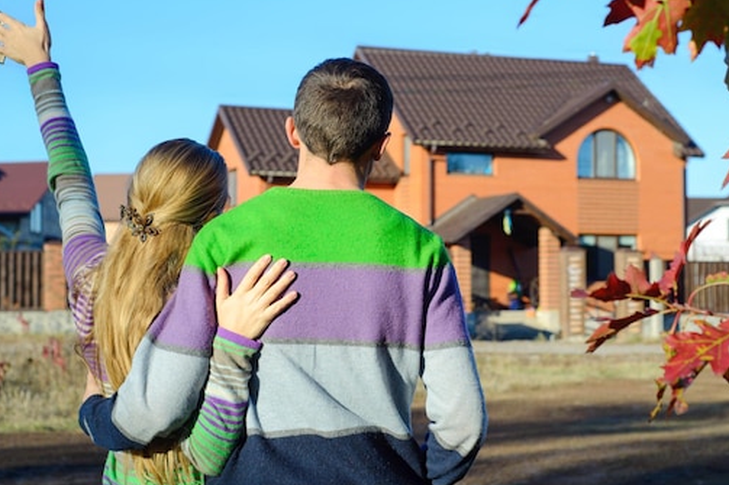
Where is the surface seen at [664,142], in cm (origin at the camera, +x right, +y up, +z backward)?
(829, 276, -3290)

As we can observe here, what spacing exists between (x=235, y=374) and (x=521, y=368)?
18.0 meters

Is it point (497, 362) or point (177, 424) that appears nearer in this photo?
point (177, 424)

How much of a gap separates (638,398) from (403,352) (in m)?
14.2

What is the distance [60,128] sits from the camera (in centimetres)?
360

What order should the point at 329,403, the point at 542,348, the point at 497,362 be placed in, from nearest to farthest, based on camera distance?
the point at 329,403 → the point at 497,362 → the point at 542,348

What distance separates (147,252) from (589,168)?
30.3 m

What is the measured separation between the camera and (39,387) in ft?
46.5

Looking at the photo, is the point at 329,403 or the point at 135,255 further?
the point at 135,255

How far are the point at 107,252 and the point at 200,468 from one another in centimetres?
73

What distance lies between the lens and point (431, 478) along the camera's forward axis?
2652 mm

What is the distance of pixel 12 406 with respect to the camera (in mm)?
13140

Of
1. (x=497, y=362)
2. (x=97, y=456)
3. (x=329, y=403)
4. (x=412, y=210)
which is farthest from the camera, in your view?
(x=412, y=210)

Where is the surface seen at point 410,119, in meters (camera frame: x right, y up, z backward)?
(1.20, 3.19, -30.84)

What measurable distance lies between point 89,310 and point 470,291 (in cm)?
2746

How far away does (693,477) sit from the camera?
954cm

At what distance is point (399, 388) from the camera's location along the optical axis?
2.60 metres

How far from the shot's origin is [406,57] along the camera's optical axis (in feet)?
111

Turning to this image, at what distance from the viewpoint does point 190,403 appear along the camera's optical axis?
2605mm

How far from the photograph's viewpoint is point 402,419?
260cm

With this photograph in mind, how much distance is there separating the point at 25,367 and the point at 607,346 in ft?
48.4

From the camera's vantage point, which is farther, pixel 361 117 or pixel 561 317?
pixel 561 317

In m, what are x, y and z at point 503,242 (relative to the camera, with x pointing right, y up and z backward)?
(3.79, 0.00, -32.50)
